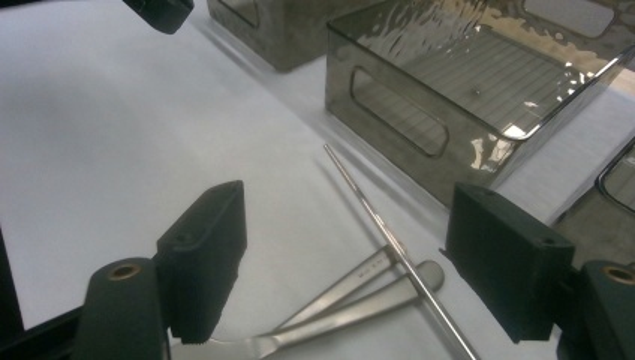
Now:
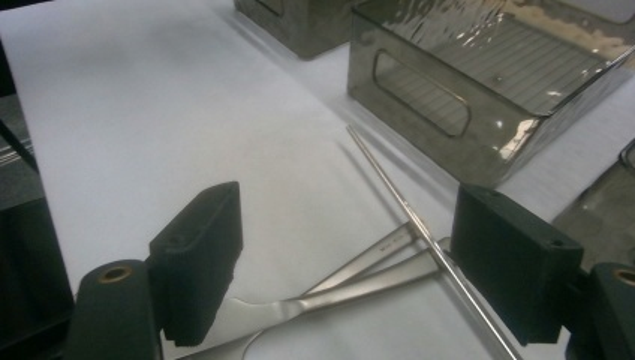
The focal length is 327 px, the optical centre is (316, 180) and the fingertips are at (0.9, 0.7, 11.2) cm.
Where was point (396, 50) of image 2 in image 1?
[372, 67]
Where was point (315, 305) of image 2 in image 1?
[290, 340]
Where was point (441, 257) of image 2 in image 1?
[420, 282]
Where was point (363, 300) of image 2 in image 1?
[341, 332]
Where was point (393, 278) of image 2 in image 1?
[371, 306]
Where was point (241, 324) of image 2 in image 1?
out of view
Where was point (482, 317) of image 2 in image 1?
[462, 345]
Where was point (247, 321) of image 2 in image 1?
out of view
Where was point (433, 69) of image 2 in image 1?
[409, 88]
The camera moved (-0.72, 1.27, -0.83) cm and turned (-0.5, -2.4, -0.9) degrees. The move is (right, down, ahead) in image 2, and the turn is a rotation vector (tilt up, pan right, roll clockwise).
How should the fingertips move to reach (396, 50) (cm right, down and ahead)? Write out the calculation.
Same point in image 1: (372, 67)
Lens distortion: small
Corrected for the turn = (372, 67) rotated by (0.5, 2.4, 0.9) degrees = (388, 64)
Shift in y = 64 - 50 = 14 px
Pixels from centre = 64 - 180 = -116 px
Depth = (focal length · move down - pixels from centre · move ahead) / shift = (327 · 1.27 - (-116) · (-0.83)) / 14 = (415.29 - 96.28) / 14 = 319.01 / 14 = 22.8 cm
Right of the camera = (x - centre x) · depth / focal length = (396 - 316) · 22.8 / 327 = 5.6 cm
Down from the camera = (y - centre y) · depth / focal length = (50 - 180) · 22.8 / 327 = -9.1 cm
Offset = (right, down, depth) - fingertips = (5.6, -9.1, 22.8) - (0.9, 0.7, 11.2) = (4.7, -9.8, 11.6) cm
Would the fingertips close on that exact spot? no
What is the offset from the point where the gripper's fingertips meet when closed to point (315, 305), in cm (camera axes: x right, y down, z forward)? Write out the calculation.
Same point in image 1: (290, 340)
Lens distortion: small
Corrected for the turn = (290, 340) rotated by (0.5, 2.4, 0.9) degrees = (301, 336)
Shift in y = 336 - 305 = 31 px
Pixels from centre = 336 - 180 = 156 px
Depth = (focal length · move down - pixels from centre · move ahead) / shift = (327 · 1.27 - 156 · (-0.83)) / 31 = (415.29 - (-129.48)) / 31 = 544.77 / 31 = 17.6 cm
Right of the camera = (x - centre x) · depth / focal length = (315 - 316) · 17.6 / 327 = -0.1 cm
Down from the camera = (y - centre y) · depth / focal length = (305 - 180) · 17.6 / 327 = 6.7 cm
Offset = (right, down, depth) - fingertips = (-0.1, 6.7, 17.6) - (0.9, 0.7, 11.2) = (-1.0, 6.0, 6.4) cm
Would the fingertips close on that exact spot? no
